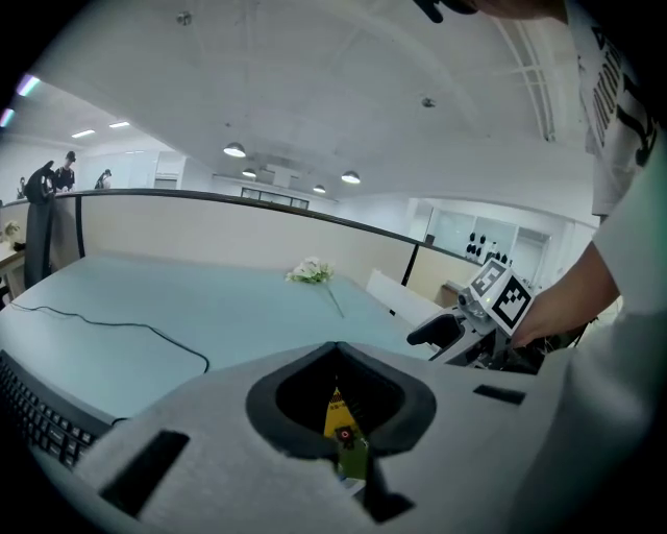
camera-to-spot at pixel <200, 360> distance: 18.7 centimetres
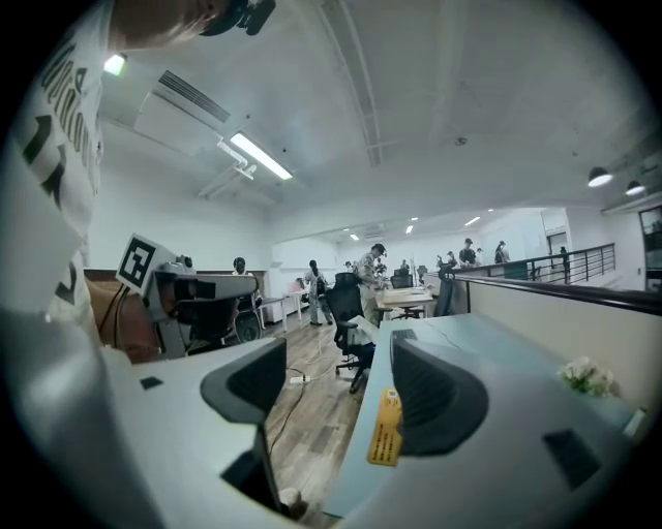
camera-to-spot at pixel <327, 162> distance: 288.0 centimetres
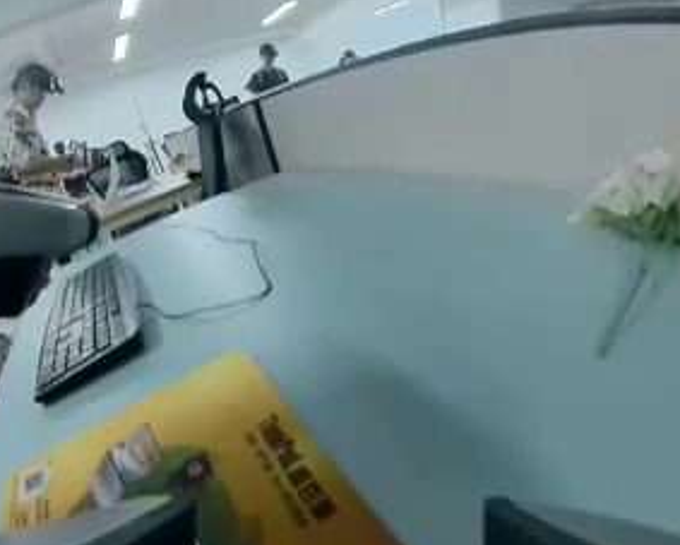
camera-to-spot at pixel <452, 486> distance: 16.8 centimetres
